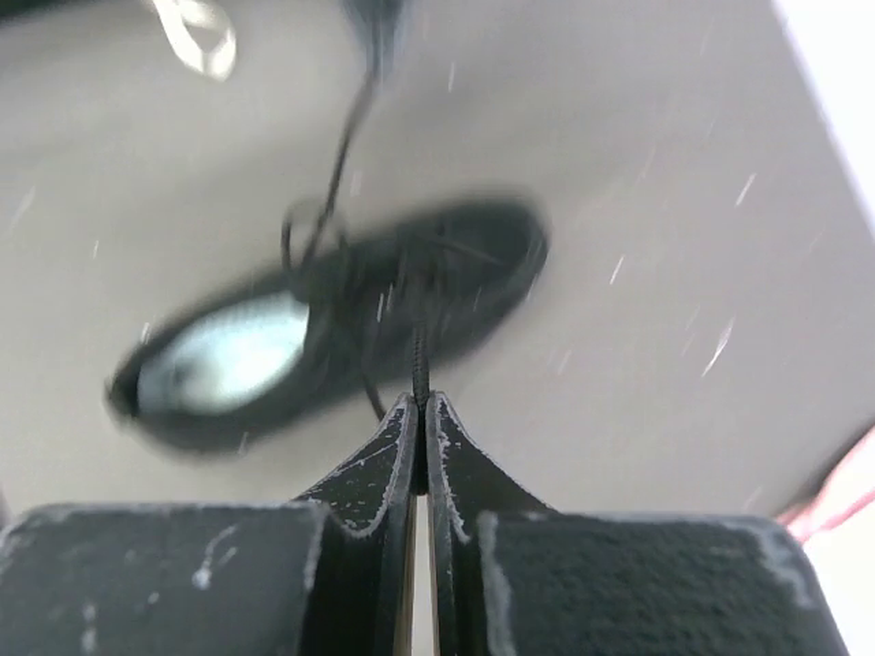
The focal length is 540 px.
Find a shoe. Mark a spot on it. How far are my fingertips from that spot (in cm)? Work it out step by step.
Where the fingertips would meet: at (423, 405), depth ~ 14.9 cm
Shoe: at (283, 345), depth ~ 28.4 cm
Ahead = object depth - fingertip depth = 28.4 - 14.9 = 13.5 cm
Right of the fingertips ~ -7.8 cm
Down from the fingertips ~ -1.3 cm
Total distance = sqrt(ahead**2 + right**2 + down**2) = sqrt(13.5**2 + (-7.8)**2 + (-1.3)**2) = 15.6 cm
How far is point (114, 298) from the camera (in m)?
0.347
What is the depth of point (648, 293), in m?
0.421
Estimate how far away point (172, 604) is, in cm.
3.0
